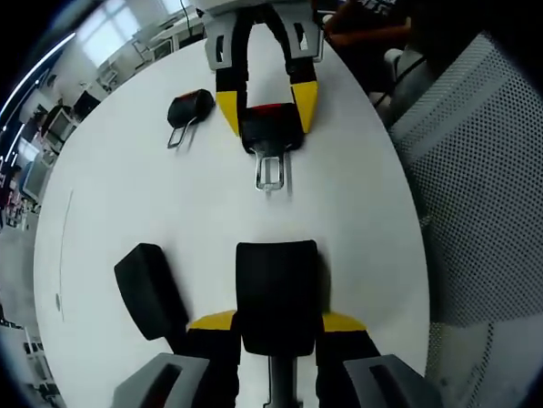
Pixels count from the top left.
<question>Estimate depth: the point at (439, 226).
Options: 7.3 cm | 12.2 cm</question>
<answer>12.2 cm</answer>
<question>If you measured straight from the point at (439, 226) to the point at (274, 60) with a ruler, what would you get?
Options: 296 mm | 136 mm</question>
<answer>296 mm</answer>
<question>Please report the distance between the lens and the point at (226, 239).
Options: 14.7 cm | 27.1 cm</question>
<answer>14.7 cm</answer>
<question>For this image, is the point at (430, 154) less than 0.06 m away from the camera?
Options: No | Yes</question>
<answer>No</answer>
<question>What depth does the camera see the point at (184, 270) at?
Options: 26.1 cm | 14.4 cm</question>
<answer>14.4 cm</answer>
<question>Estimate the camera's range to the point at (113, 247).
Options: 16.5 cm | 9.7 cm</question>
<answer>16.5 cm</answer>
